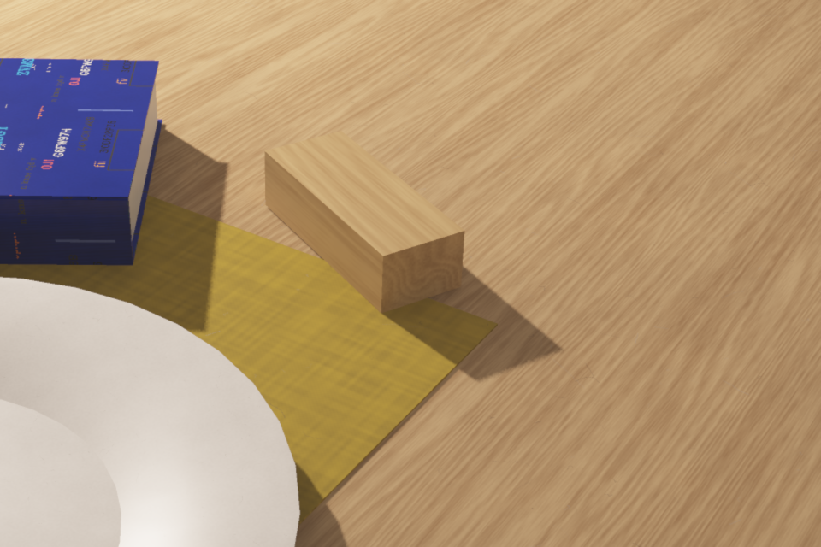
the block at (x=364, y=220) distance from lens: 54.8 centimeters
farther item, the spot at pixel (x=174, y=265) vs the spot at pixel (x=187, y=387): the spot at pixel (x=174, y=265)
viewer distance to the spot at pixel (x=797, y=470): 47.8 centimeters
the spot at pixel (x=240, y=528) camera depth: 42.6 centimeters
dist the block at (x=364, y=220) to the spot at pixel (x=115, y=189): 9.3 centimeters
3D distance between the spot at pixel (x=174, y=265) and the spot at pixel (x=797, y=470): 23.8 centimeters
the spot at pixel (x=505, y=354) observed depth: 52.5 centimeters
